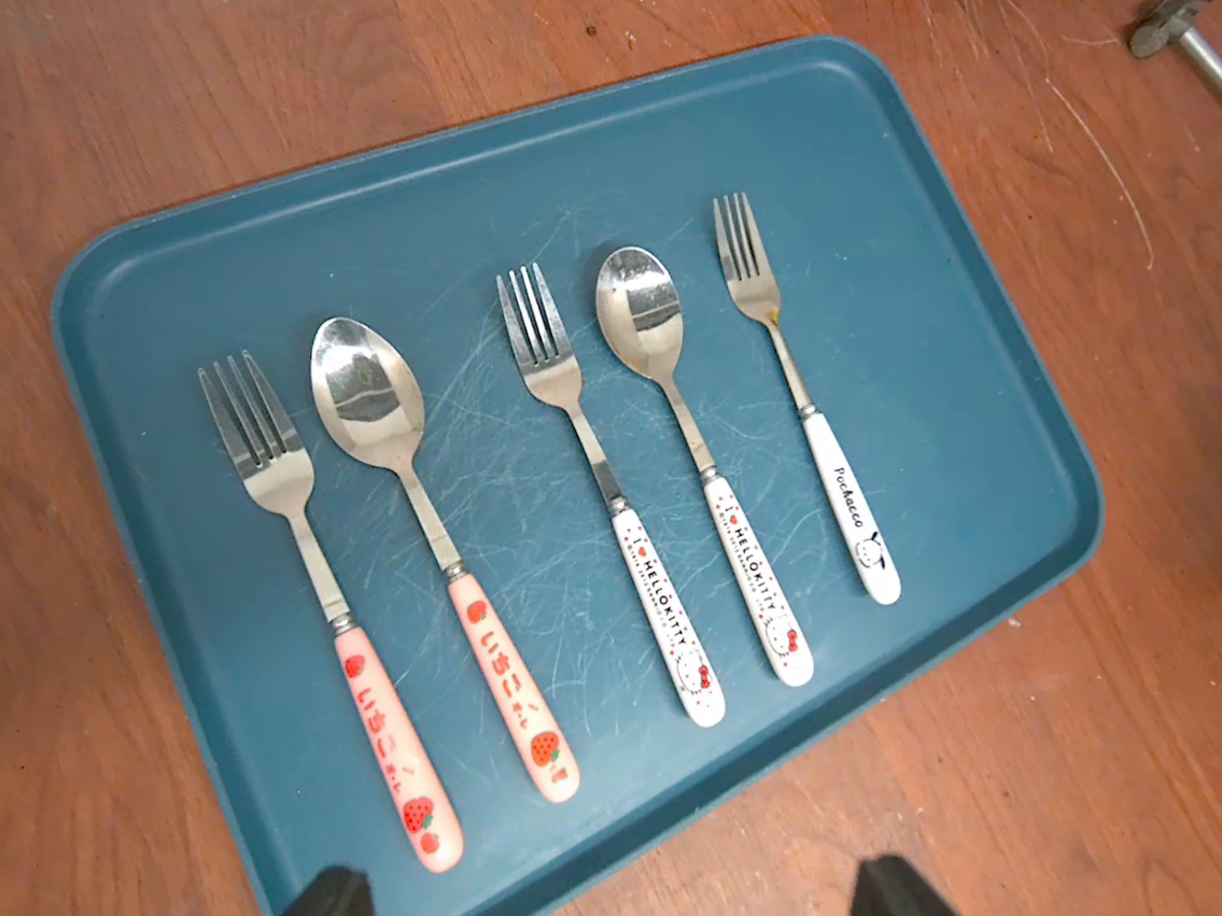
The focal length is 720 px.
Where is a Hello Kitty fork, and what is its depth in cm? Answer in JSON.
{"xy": [611, 503], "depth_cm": 28.6}
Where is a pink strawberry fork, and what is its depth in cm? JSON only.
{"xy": [391, 740], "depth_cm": 24.5}
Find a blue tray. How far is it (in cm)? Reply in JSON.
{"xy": [945, 369], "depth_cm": 34.7}
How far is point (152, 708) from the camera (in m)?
0.24
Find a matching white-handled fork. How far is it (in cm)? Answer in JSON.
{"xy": [802, 400], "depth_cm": 31.8}
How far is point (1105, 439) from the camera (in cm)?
36.6
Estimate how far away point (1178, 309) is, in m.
0.40
